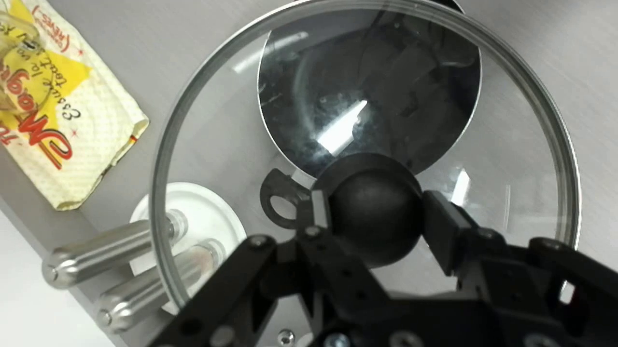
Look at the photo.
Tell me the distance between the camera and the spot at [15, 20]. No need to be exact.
Along the camera's viewing axis, the spot at [15, 20] is 64 cm out.

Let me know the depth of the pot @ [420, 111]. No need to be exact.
In this image, the depth of the pot @ [420, 111] is roughly 22 cm.

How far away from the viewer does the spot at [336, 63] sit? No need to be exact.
The spot at [336, 63] sits 22 cm from the camera.

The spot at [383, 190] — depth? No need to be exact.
The camera is separated from the spot at [383, 190] by 16 cm.

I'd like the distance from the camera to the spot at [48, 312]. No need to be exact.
Relative to the camera, the spot at [48, 312] sits at a depth of 56 cm.

